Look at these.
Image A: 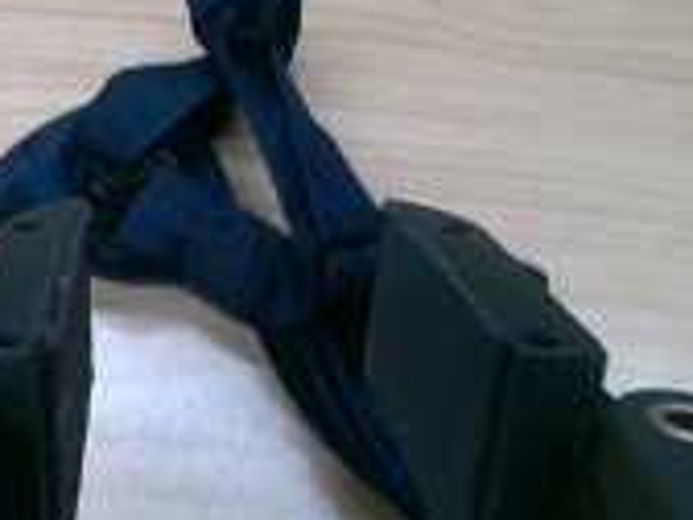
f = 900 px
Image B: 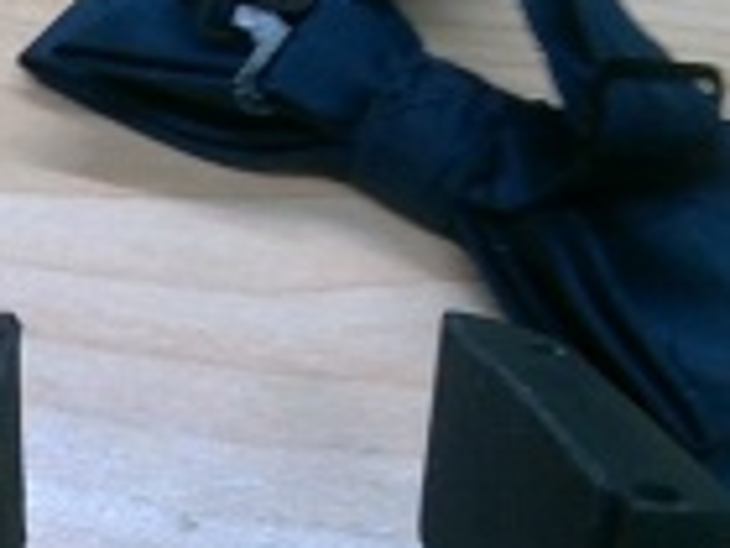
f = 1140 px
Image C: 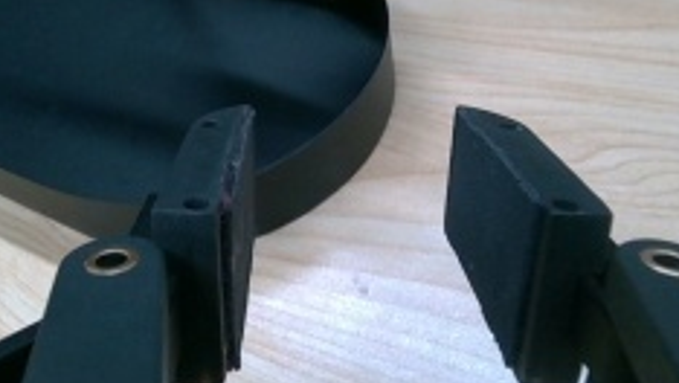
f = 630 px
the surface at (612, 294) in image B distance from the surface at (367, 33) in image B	4.6 cm
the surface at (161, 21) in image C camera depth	29.3 cm
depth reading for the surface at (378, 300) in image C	19.2 cm
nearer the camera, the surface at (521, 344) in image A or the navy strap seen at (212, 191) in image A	The surface at (521, 344) in image A
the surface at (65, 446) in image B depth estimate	13.1 cm
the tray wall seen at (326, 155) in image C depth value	20.0 cm
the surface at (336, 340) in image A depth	15.1 cm
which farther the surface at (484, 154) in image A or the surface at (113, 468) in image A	The surface at (484, 154) in image A
